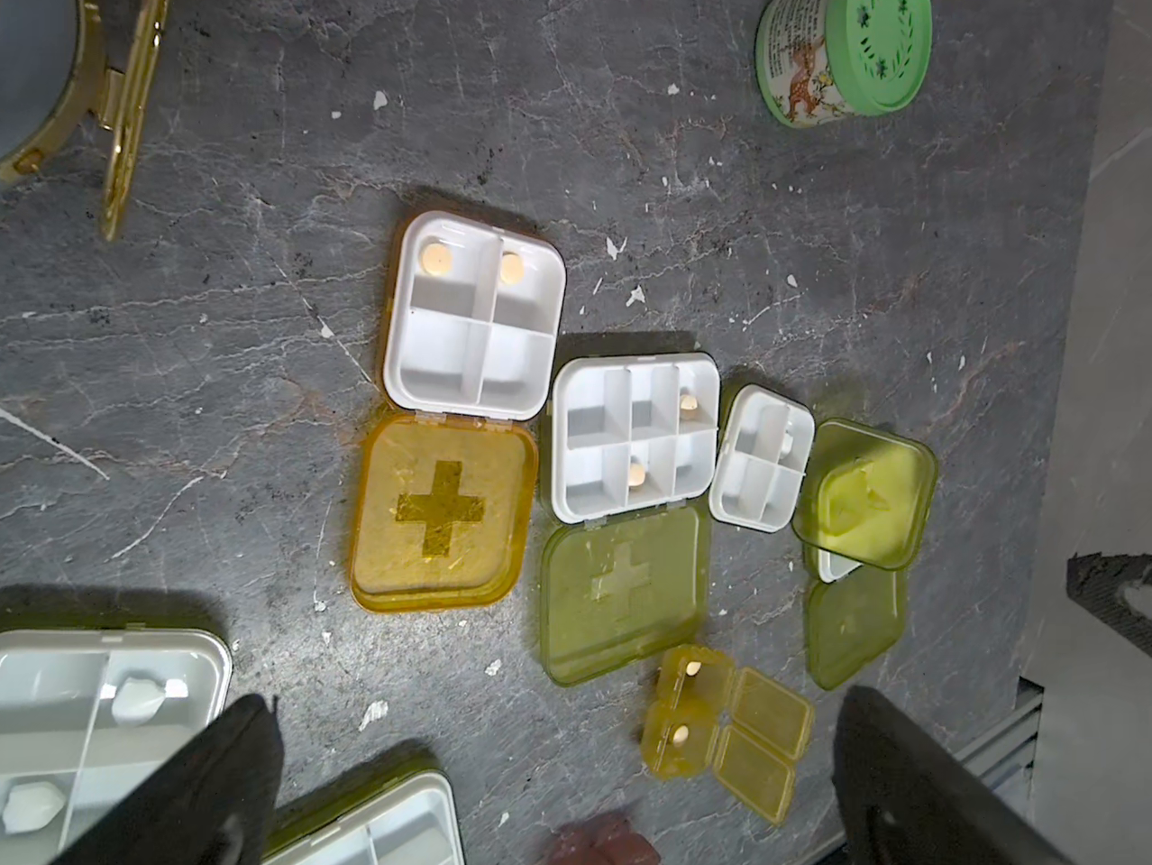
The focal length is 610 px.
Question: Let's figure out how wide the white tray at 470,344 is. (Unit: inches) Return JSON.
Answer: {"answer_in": 2.5}

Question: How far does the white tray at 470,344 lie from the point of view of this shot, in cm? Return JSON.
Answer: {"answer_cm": 22.0}

